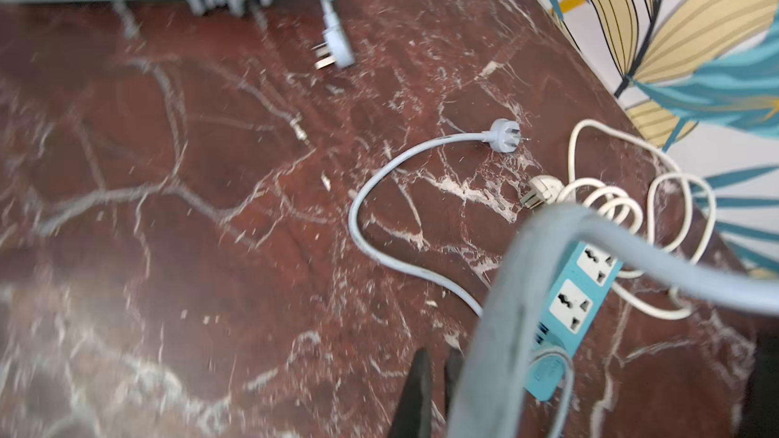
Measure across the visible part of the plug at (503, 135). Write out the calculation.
Real span ~ 4.0 cm
Edge pixels: (493, 149), (515, 121)
Span in the image = sqrt((515 - 493)**2 + (149 - 121)**2) = 36 px
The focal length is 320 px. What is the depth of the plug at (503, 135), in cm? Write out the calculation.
Depth = focal length * real span / span in the image = 320 * 4.0 / 36 = 35.6 cm
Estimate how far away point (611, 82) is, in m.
0.507
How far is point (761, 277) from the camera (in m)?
0.493
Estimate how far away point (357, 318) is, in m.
0.272
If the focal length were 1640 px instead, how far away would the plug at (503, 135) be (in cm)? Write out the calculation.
Depth = focal length * real span / span in the image = 1640 * 4.0 / 36 = 182.2 cm
